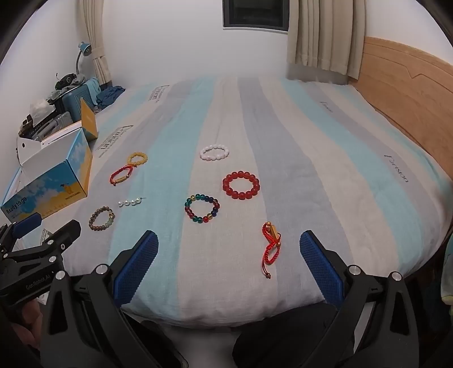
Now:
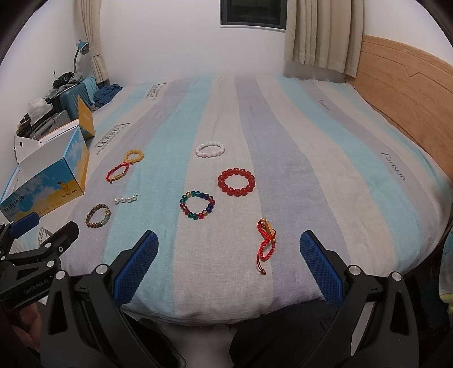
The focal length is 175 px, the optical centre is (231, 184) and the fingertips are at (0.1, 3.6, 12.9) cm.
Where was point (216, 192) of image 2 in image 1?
[220, 195]
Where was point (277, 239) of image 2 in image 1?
[282, 243]
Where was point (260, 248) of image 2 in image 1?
[265, 252]
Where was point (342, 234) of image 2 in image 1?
[346, 238]
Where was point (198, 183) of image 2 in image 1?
[202, 187]
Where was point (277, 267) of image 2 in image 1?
[282, 271]
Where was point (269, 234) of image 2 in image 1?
[274, 238]
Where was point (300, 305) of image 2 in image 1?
[305, 308]
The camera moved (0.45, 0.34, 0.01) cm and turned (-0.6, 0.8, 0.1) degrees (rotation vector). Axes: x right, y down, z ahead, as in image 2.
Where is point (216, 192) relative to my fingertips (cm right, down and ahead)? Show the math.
Match in image 1: (220, 195)
Lens distortion: small
Corrected for the turn = (220, 195) rotated by (0.6, -0.8, -0.1) degrees = (218, 193)
Shift in x = 218 − 216 = 2 px, too small to triangulate
Depth by eye ≈ 34.4 cm
Right of the camera = (x − centre x) × depth / focal length = (216 − 231) × 34.4 / 175 = -2.9 cm
Down from the camera = (y − centre y) × depth / focal length = (192 − 184) × 34.4 / 175 = 1.6 cm
Offset = (right, down, depth) − fingertips = (-2.9, 1.6, 34.4) − (0.1, 3.6, 12.9) = (-3.0, -2.0, 21.5) cm
Between the fingers? no
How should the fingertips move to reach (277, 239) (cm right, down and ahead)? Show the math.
Match in image 1: (282, 243)
Lens distortion: small
Corrected for the turn = (282, 243) rotated by (0.6, -0.8, -0.1) degrees = (279, 241)
Shift in x = 279 − 277 = 2 px, too small to triangulate
Depth by eye ≈ 26.9 cm
Right of the camera ≈ 7.5 cm
Down from the camera ≈ 9.0 cm
Offset = (right, down, depth) − fingertips = (7.5, 9.0, 26.9) − (0.1, 3.6, 12.9) = (7.4, 5.4, 14.0) cm
Between the fingers? no
